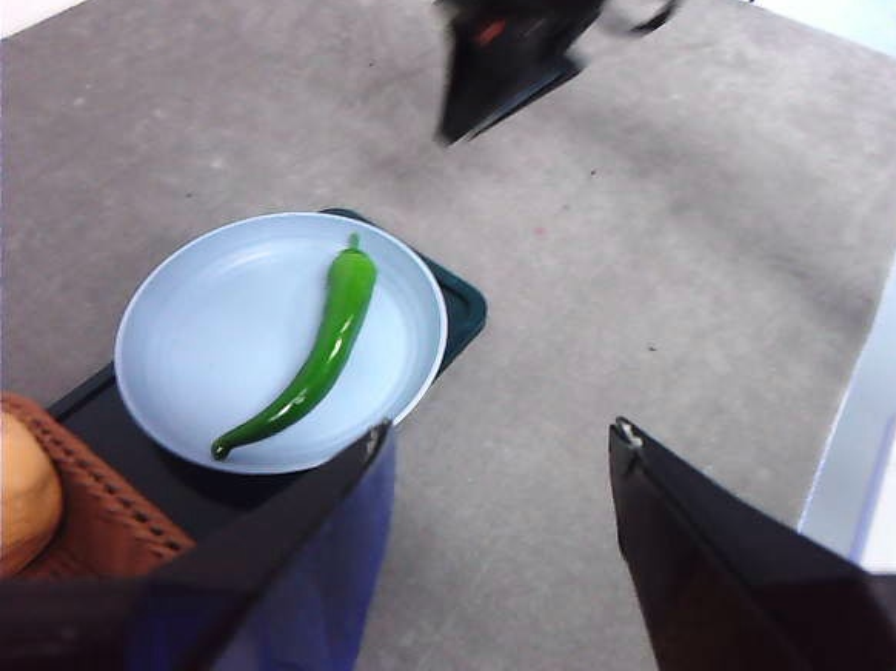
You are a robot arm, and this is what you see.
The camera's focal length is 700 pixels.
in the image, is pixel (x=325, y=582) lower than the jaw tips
Yes.

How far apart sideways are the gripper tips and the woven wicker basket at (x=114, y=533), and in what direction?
0.190 metres left.

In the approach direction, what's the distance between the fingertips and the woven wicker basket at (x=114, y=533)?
0.167 metres.

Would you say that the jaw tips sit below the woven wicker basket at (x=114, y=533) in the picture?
No.

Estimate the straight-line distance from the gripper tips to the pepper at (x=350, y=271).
0.371 metres.

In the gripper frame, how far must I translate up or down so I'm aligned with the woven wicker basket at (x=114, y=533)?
0.154 metres down.

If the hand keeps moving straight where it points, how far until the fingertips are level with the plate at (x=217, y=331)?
0.319 metres.

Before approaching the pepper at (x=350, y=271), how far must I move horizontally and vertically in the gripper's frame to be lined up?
0.107 metres left, 0.078 metres down.

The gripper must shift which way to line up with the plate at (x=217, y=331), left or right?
Left.

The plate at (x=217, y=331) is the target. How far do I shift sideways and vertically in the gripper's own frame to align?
0.192 metres left, 0.111 metres down.

